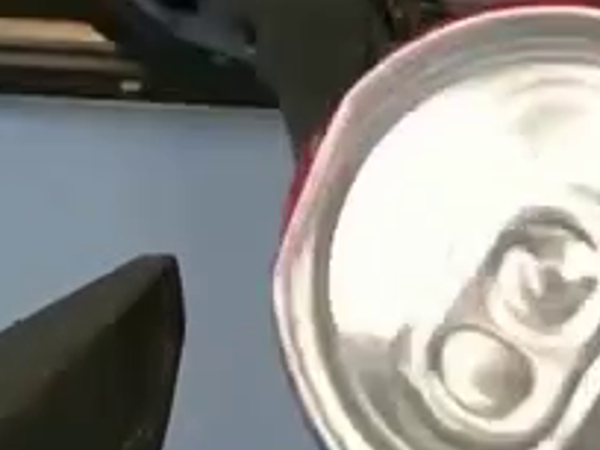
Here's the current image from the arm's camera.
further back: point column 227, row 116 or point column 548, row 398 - point column 227, row 116
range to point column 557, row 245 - 96 mm
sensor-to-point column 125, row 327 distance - 93 mm
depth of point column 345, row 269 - 101 mm
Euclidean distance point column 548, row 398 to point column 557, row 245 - 15 mm
